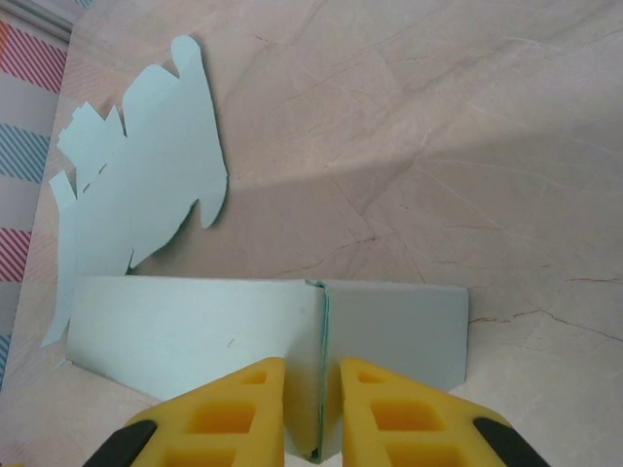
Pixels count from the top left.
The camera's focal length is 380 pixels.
Question: So how far away from us is point (531,86) in this picture in centimeters? Digits only.
Answer: 16.6

Question: Is the sheet at (146,185) at less than 65 cm from the camera? (Use None if it's out of view.)
Answer: yes

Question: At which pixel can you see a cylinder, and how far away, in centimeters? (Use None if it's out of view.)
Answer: None

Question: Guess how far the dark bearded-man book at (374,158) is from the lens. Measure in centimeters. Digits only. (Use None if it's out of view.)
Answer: None

